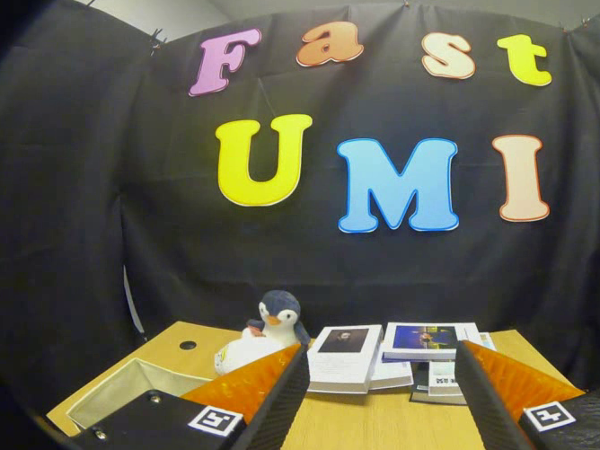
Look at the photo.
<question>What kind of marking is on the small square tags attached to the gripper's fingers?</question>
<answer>Black-and-white square marker patterns</answer>
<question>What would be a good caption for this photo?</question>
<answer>A gripper with two orange fingers reaches over a wooden table with books and a stuffed toy, in front of a black curtain with colorful letters.</answer>
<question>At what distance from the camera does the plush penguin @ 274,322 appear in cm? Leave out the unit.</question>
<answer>68.4</answer>
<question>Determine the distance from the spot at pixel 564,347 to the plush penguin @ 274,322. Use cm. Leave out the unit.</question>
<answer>92.5</answer>
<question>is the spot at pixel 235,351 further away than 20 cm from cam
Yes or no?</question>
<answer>yes</answer>
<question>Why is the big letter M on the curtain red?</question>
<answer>It isn't red; the M is blue.</answer>
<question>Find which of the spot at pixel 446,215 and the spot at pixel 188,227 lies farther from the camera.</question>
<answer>spot at pixel 188,227</answer>
